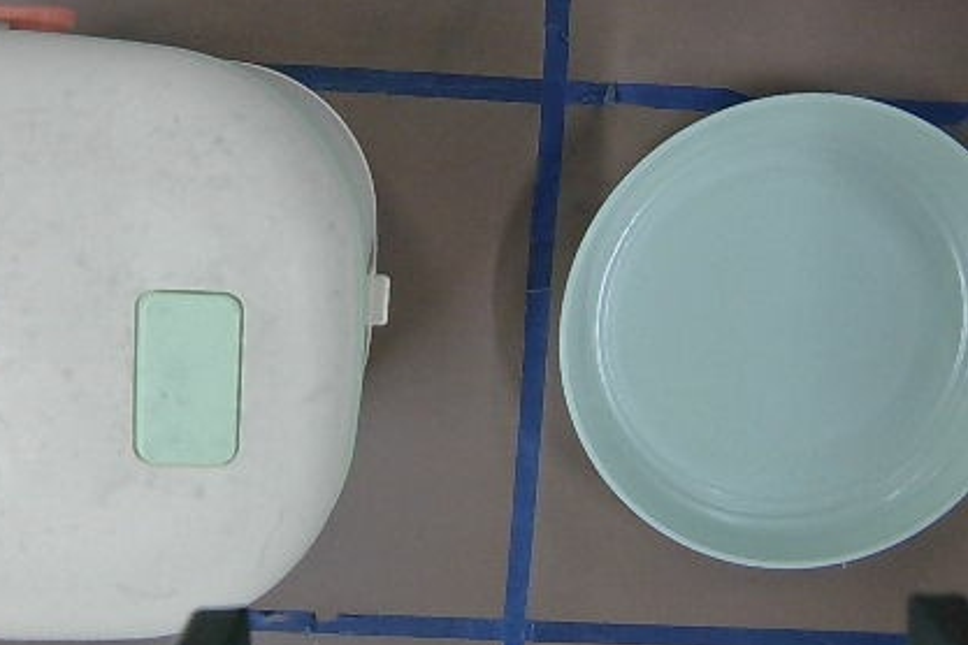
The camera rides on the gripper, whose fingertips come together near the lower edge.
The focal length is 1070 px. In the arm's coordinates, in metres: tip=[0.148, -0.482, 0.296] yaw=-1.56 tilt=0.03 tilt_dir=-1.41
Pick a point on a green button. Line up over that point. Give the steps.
Green button: at (191, 332)
Spot straight below the gripper: (502, 310)
Error right in the picture ≈ -0.085 m
Error up in the picture ≈ 0.026 m, after correcting for the viewing angle (in raw pixels, the point is below the landing spot)
Picture right, in the arm's axes = (cos(yaw), sin(yaw)) = (cos(-1.56), sin(-1.56)) = (0.011, -1.000)
Picture up, in the arm's axes = (-sin(yaw), cos(yaw)) = (1.000, 0.011)
Move = error right × picture right + error up × picture up = -0.085 × (0.011, -1.000) + 0.026 × (1.000, 0.011) = (0.025, 0.085) m
New position = tip + move = (0.148, -0.482) + (0.025, 0.085) = (0.173, -0.397) m
Length of the move = √(0.025² + 0.085²) = 0.089 m
Lined up to begin with (within 0.02 m)? 0.089 ≥ 0.02, so no
